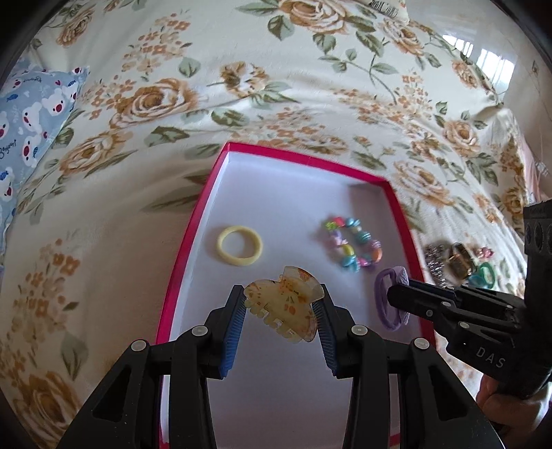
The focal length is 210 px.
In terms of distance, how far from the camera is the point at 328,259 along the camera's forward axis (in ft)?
0.632

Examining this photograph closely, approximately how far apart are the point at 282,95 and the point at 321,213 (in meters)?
0.319

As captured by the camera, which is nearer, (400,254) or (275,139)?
(400,254)

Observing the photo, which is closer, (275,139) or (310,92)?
(275,139)

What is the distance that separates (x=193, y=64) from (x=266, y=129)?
0.218m

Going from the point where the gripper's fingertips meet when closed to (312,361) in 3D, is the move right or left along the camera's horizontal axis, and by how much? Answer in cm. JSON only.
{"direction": "right", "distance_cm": 2.5}

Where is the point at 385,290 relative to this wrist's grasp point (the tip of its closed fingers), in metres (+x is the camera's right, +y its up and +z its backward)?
(0.084, -0.007, -0.018)

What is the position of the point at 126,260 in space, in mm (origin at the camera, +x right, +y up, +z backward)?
(-140, -23, -158)

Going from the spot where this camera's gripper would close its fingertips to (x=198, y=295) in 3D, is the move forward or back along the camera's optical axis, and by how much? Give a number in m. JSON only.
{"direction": "forward", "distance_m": 0.020}

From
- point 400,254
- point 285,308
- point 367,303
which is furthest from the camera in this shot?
point 400,254

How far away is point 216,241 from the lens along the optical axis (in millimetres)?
176

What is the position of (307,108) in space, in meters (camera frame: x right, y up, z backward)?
(0.058, 0.263, -0.380)

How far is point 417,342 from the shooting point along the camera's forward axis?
6.5 cm

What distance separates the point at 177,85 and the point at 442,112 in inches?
27.83

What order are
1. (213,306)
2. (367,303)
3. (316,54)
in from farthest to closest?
(316,54) → (367,303) → (213,306)

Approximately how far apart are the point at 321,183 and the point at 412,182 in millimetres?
185

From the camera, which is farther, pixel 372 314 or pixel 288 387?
pixel 372 314

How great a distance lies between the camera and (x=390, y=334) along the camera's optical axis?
6.21 inches

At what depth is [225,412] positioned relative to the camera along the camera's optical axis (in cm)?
10.5

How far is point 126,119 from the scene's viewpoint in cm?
28.3

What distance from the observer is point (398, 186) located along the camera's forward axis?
11.53 inches

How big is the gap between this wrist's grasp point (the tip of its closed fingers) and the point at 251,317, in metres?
0.038

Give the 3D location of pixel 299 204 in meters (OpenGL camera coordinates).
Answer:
(0.021, 0.034, -0.224)

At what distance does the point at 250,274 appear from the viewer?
0.557 ft

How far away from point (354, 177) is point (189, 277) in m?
0.221

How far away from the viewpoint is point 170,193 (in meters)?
0.203

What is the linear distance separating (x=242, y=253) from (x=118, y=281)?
11.9 cm
